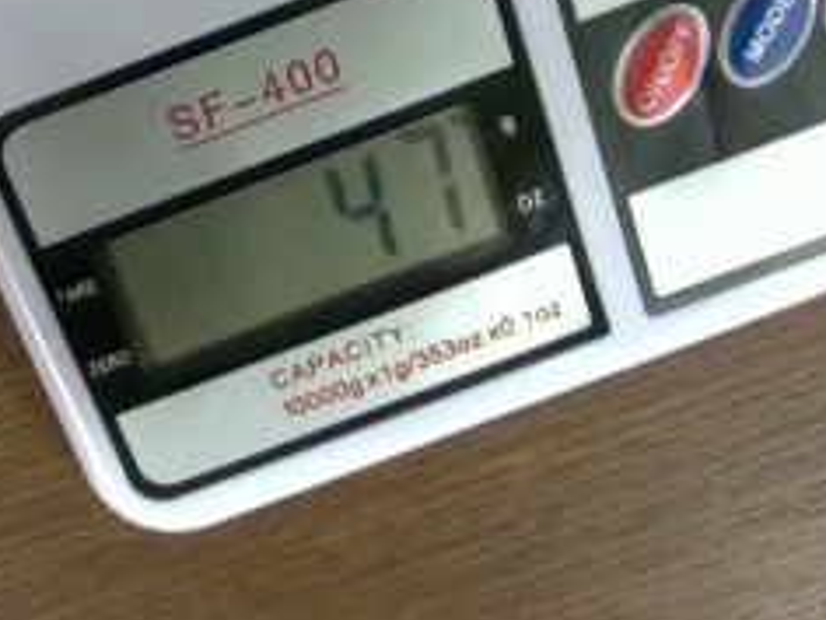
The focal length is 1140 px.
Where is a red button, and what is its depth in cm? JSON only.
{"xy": [663, 57], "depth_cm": 14.7}
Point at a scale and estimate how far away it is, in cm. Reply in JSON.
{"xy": [484, 29], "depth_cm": 14.5}
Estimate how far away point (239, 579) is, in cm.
17.7
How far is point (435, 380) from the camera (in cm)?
15.7
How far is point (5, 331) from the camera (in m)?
0.170
